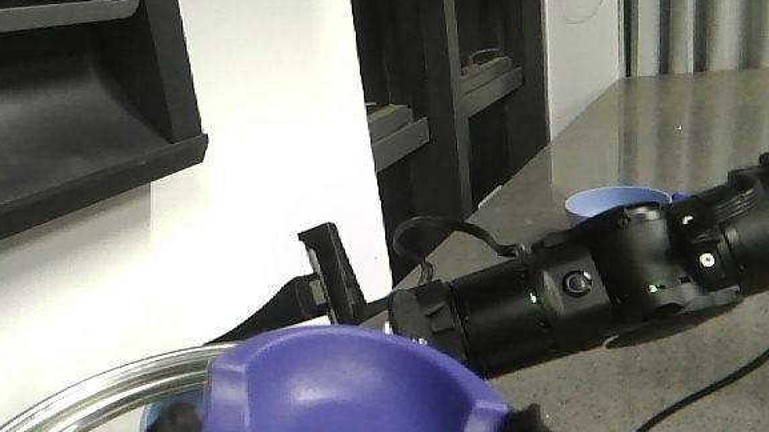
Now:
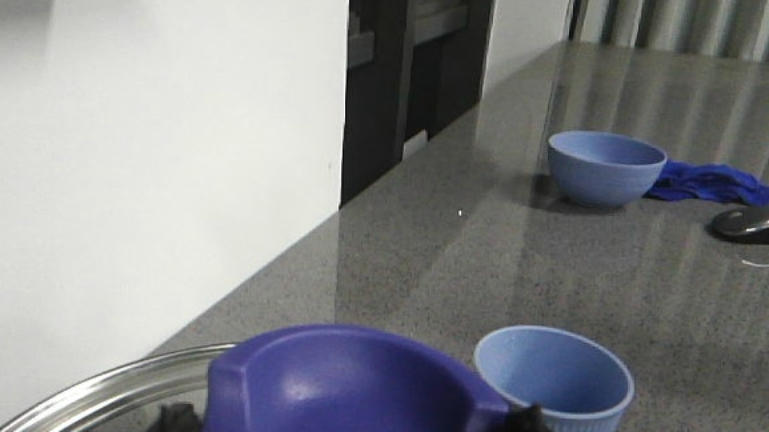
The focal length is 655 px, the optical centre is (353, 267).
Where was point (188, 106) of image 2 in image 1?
[249, 247]
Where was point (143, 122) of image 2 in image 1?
[219, 266]
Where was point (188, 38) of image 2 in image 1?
[243, 202]
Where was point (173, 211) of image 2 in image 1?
hidden
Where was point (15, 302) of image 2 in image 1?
hidden
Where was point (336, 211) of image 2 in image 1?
[390, 292]
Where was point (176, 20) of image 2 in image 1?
[233, 194]
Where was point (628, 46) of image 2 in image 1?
[687, 72]
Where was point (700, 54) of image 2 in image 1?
[763, 66]
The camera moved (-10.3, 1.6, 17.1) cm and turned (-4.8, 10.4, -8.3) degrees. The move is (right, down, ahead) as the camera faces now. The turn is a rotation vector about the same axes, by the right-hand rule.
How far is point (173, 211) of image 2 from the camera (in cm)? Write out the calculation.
Match in image 1: hidden, so can't triangulate
Depth ≈ 50.7 cm
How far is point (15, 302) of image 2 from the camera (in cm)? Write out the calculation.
Match in image 1: hidden, so can't triangulate
Depth ≈ 38.9 cm
